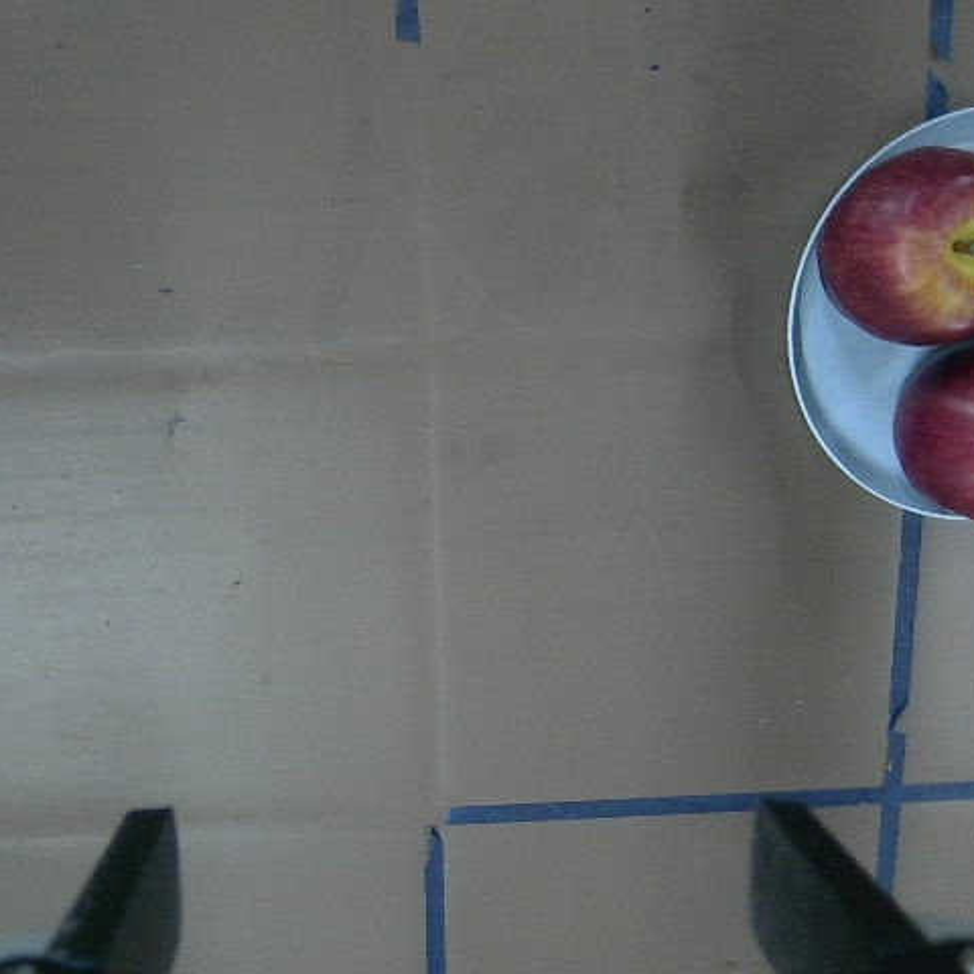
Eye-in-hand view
Query: Figure out the three-component gripper-frame offset to the apple at (928, 238). Use m. Use a full sentence.
Result: The end effector reaches the apple at (928, 238) with its fingertips after moving 0.194 m to the right, 0.133 m up and 0.219 m forward.
